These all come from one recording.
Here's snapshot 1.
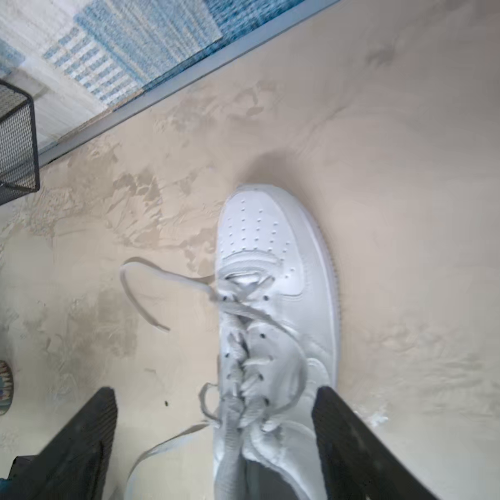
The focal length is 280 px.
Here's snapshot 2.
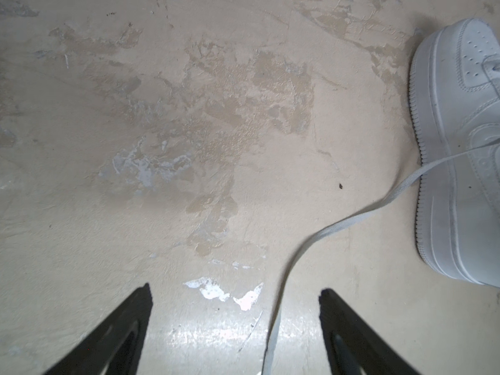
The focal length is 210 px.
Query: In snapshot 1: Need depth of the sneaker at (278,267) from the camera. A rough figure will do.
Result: That's 21 cm.
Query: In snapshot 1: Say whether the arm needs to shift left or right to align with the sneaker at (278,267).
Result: From what I can see, right.
